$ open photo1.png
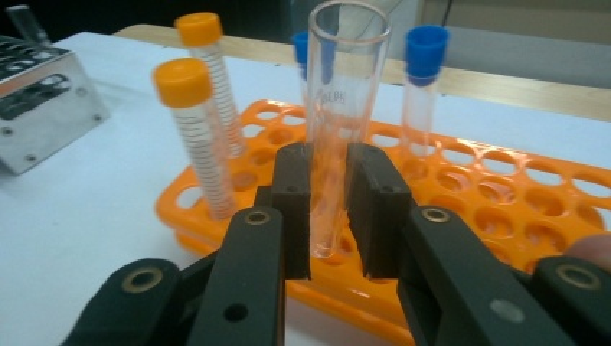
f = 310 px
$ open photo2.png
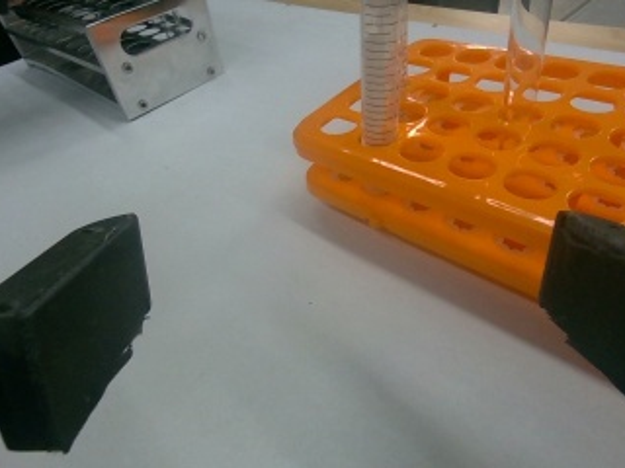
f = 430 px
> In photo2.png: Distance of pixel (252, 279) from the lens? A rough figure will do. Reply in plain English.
It's roughly 20cm from the lens.
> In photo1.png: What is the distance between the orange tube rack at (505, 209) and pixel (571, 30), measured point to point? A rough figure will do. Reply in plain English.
About 145cm.
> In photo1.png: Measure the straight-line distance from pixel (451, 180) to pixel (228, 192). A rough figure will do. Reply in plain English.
approx 13cm
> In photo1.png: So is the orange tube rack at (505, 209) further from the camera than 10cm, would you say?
yes
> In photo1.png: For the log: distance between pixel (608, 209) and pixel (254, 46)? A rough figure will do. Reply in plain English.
Around 46cm.
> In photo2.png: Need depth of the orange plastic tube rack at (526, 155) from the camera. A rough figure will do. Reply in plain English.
17cm or so.
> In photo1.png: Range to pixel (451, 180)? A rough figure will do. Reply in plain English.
About 18cm.
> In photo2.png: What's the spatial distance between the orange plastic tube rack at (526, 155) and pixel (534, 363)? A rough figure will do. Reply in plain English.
Around 8cm, point to point.
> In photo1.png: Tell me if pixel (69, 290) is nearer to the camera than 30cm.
yes
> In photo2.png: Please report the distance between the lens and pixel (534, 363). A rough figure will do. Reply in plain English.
The camera is 15cm from pixel (534, 363).
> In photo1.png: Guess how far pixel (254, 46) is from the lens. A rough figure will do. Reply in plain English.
About 49cm.
